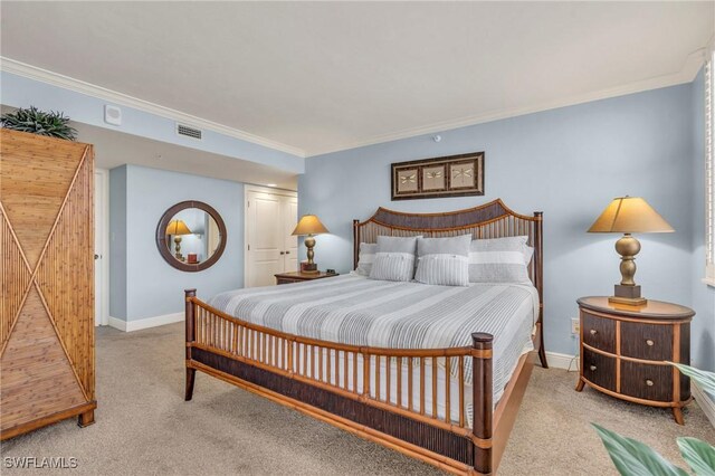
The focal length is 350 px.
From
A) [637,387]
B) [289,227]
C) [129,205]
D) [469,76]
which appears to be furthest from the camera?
[289,227]

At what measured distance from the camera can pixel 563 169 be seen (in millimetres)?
3205

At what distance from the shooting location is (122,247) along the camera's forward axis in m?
4.47

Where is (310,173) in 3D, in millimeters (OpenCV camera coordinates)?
(-685, -927, 5066)

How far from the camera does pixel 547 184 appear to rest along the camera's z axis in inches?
130

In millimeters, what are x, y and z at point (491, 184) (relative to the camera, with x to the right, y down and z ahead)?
(1371, -545, 3605)

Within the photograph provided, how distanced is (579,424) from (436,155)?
278 cm

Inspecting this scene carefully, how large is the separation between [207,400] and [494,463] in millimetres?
1990

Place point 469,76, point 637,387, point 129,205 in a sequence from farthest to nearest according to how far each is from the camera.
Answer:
point 129,205, point 469,76, point 637,387

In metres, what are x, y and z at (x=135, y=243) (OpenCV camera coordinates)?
(-2.83, 0.06, 4.48)

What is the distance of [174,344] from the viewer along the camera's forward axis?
385 cm

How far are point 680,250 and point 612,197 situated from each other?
62 centimetres

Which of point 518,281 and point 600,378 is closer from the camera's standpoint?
point 600,378

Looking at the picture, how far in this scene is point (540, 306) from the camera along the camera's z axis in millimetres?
3188

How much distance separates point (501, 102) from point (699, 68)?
1353 millimetres

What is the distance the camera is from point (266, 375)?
2.04m

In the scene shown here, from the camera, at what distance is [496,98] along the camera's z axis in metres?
3.21

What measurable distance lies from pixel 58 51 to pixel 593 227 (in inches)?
158

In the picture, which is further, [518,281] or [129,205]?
[129,205]

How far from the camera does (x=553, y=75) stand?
9.00 ft

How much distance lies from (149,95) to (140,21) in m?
1.14

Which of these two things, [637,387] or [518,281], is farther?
[518,281]

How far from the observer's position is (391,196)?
4.25 meters
